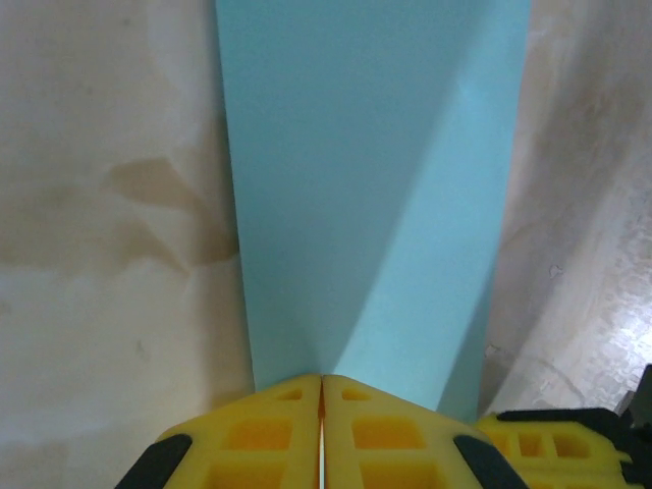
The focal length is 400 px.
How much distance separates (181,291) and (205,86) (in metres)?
0.035

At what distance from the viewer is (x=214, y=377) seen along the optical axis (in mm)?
80

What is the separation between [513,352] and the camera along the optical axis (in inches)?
6.86

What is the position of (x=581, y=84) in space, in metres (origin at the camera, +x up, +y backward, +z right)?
(0.061, -0.147, 0.097)

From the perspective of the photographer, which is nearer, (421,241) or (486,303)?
(421,241)

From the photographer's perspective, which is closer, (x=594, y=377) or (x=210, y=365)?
(x=210, y=365)

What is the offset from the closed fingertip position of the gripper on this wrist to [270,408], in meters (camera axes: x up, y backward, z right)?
(0.005, 0.020, -0.010)

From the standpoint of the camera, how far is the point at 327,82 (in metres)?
0.077

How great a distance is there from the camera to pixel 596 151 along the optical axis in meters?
0.173

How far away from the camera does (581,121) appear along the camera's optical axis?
155mm

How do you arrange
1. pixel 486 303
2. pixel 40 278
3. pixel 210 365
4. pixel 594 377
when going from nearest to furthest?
pixel 40 278 → pixel 210 365 → pixel 486 303 → pixel 594 377

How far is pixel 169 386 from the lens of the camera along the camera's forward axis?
0.074 m

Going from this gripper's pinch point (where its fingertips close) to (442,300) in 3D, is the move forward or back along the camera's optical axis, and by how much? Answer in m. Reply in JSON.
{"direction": "forward", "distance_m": 0.028}

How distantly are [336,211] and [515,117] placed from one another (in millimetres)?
77

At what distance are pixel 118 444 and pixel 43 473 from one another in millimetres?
11

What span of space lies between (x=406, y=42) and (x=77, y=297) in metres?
0.081

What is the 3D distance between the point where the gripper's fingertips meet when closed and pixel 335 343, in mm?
12

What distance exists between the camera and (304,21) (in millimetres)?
71

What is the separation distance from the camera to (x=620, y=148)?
0.626ft

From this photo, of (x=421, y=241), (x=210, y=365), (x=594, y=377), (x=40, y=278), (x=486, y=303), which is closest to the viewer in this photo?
(x=40, y=278)

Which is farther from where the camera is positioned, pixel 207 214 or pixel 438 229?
pixel 438 229

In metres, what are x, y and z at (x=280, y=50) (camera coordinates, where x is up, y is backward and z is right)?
(0.034, -0.069, -0.007)

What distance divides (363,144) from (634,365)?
0.408 m

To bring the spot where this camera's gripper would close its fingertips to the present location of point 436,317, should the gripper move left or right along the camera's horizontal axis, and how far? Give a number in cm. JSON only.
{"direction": "right", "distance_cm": 3.5}

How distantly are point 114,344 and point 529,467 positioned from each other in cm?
13.2

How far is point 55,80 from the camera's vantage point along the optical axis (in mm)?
52

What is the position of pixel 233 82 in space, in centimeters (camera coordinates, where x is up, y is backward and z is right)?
(2.7, -6.6, -1.4)
